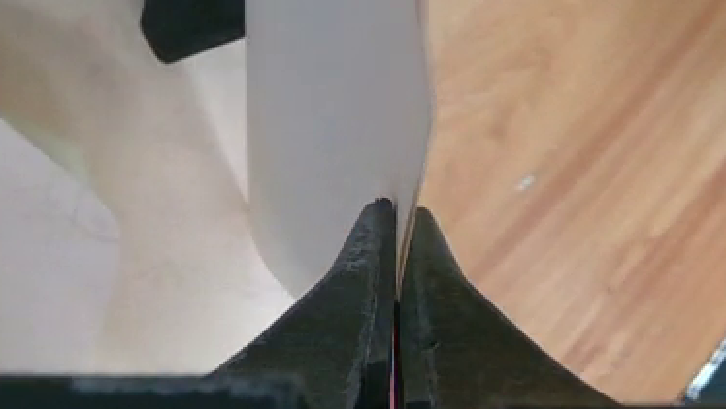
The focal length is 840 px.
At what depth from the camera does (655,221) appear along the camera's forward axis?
1.040 ft

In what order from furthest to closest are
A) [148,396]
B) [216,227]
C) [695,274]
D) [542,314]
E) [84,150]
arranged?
[695,274], [542,314], [216,227], [84,150], [148,396]

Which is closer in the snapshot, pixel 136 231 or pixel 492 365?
pixel 492 365

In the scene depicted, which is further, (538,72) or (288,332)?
(538,72)

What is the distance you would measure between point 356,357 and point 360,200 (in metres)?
0.079

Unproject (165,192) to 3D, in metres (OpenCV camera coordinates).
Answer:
(-0.053, -0.004, 0.229)

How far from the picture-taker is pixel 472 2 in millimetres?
253

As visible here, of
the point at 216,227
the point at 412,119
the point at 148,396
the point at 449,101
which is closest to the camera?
the point at 148,396

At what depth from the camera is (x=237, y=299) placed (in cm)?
24.8

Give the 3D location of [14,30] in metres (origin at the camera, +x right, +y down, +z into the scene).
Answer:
(-0.083, -0.042, 0.201)

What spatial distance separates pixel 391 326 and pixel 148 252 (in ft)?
0.495

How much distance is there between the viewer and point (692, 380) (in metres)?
0.355

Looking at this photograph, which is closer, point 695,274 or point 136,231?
point 136,231

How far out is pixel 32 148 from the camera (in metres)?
0.212

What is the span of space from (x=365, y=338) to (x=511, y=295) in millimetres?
213

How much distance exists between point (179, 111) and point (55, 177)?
3.5 centimetres

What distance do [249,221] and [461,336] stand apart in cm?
15.6

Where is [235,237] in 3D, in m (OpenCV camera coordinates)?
(-0.036, 0.009, 0.243)

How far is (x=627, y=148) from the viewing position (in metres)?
0.300

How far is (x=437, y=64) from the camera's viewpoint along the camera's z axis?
0.835 ft

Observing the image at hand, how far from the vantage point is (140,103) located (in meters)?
0.219

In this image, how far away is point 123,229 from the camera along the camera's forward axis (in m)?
0.228
